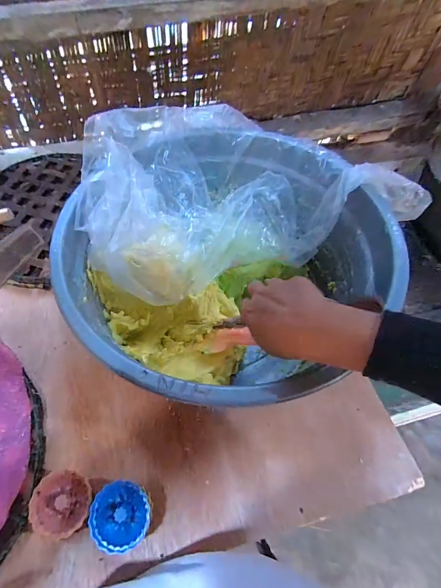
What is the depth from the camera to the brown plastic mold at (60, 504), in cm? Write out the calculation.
Edge pixels: (60, 470), (60, 539)
Real size across the view ≈ 7.9 cm
Size in pixels = 539 − 470 = 69 px
Focal length ≈ 310 px
Distance = focal length × real size / size in pixels = 310 × 7.9 / 69 = 35.5 cm
